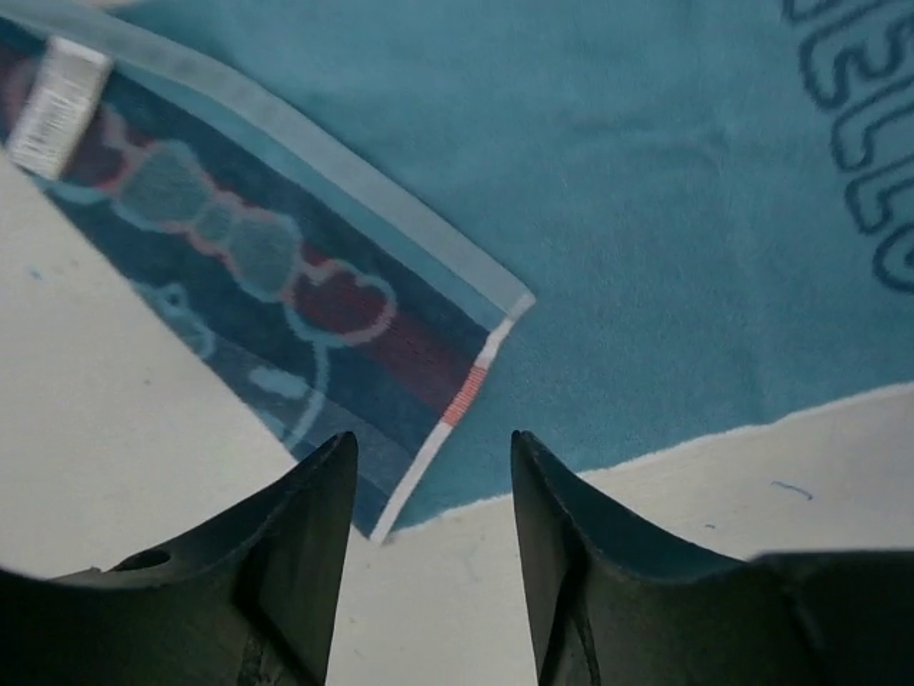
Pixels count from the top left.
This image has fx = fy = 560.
(1) Which way should the end effector shift to line up with the small white tag at column 62, row 103, left or right? Answer in a sentence.
Solution: From the hand's current position, the small white tag at column 62, row 103 is to the left.
(2) Tell me the along-axis distance from the gripper's tips to the small white tag at column 62, row 103. [cm] A rough figure will do. Answer in a sentence.
Solution: The axial distance from the jaws to the small white tag at column 62, row 103 is 14 cm.
